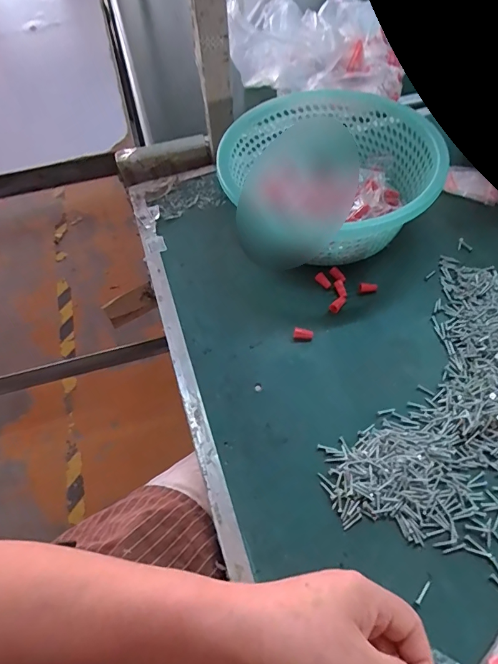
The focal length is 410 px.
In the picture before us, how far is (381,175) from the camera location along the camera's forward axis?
595 mm

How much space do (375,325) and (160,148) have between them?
448mm

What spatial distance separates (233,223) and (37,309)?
3.984ft

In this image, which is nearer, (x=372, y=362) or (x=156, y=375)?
(x=372, y=362)

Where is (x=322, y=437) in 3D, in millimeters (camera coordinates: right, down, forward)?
(76, 109, 425)

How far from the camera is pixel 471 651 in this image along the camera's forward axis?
323 mm

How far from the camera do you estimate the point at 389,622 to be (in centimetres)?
24.5

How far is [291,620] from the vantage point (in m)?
0.223

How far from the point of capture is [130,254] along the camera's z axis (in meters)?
1.504

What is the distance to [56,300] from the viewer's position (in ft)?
5.027

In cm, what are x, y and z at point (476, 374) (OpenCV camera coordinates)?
(24.3, 4.5, 44.3)

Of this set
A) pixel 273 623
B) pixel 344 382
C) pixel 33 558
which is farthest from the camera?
pixel 344 382

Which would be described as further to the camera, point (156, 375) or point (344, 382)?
point (156, 375)

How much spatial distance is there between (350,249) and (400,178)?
180 mm

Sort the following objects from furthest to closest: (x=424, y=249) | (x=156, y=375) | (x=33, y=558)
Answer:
(x=156, y=375) > (x=424, y=249) > (x=33, y=558)

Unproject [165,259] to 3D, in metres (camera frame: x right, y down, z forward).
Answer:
(-0.117, -0.102, 0.581)

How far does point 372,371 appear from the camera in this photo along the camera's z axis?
1.523 ft

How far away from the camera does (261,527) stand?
387 mm

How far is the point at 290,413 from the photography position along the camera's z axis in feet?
1.456

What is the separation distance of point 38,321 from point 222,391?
1321mm

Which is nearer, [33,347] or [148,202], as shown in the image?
[148,202]

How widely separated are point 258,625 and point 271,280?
1.263 feet

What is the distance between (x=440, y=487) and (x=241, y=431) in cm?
19.8
